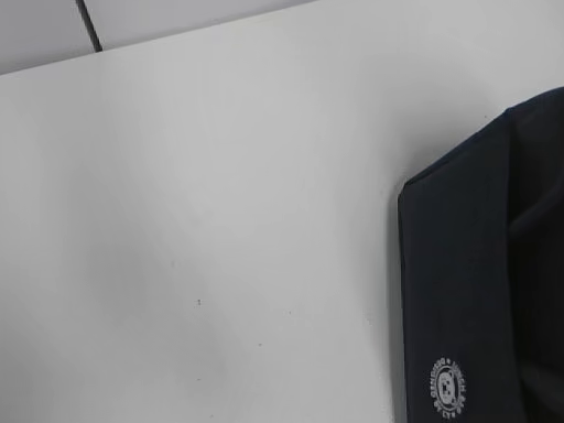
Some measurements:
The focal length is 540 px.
1. Depth ordering question: the surface at (344, 416) in front of the surface at (451, 301) relative to the camera?
Nope.
2. Find the depth of the surface at (111, 348).
45.7 centimeters.
3. For this image, determine the depth of the surface at (377, 331).
45.8 centimeters.
